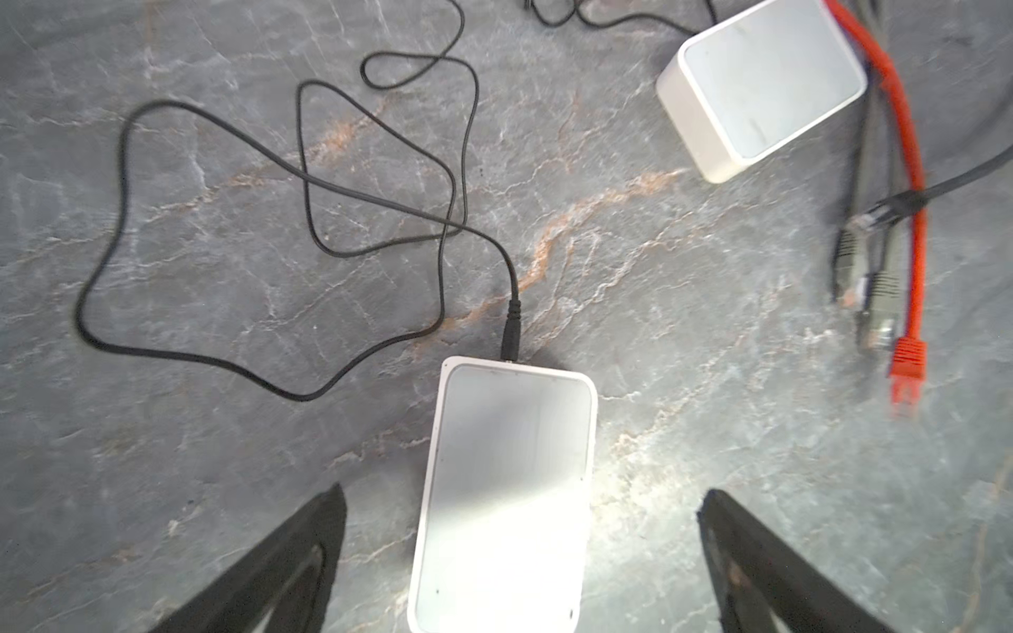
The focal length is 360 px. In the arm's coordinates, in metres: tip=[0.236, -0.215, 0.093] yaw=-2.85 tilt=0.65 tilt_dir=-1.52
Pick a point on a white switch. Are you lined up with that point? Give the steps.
White switch: pixel (509, 433)
Going straight down, the gripper lands at: (484, 465)
Offset right in the picture ~ 0.010 m
Offset up in the picture ~ 0.012 m
Picture right, in the arm's axes = (cos(yaw), sin(yaw)) = (cos(-2.85), sin(-2.85)) = (-0.958, -0.287)
Picture up, in the arm's axes = (-sin(yaw), cos(yaw)) = (0.287, -0.958)
Move = offset right * picture right + offset up * picture up = 0.010 * (-0.958, -0.287) + 0.012 * (0.287, -0.958) = (-0.006, -0.014) m
Goal = tip + move = (0.236, -0.215) + (-0.006, -0.014) = (0.230, -0.229) m
Length of the move = sqrt((-0.006)**2 + (-0.014)**2) = 0.015 m
Lined up (within 0.02 m)? 0.015 < 0.02, so yes
